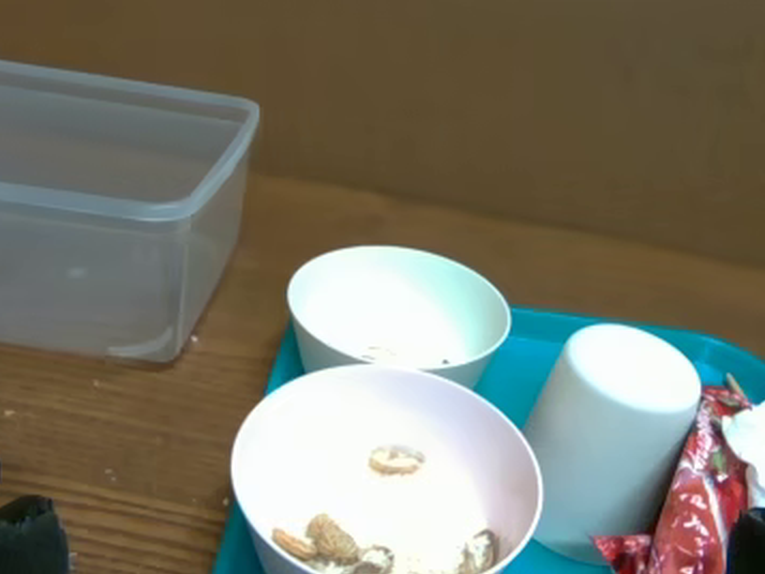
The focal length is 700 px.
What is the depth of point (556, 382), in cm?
29.9
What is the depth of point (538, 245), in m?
0.58
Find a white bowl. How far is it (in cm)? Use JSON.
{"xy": [350, 408], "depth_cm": 31.1}
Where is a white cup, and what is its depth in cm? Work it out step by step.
Pixel: (613, 416)
Edges: (560, 553), (643, 333)
Span in pixels = √((643 - 560)² + (553 - 333)²) = 235 px
True span ≈ 10.2 cm
Depth = focal length × true span / span in pixels = 700 × 10.2 / 235 = 30.4 cm
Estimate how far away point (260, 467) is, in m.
0.28
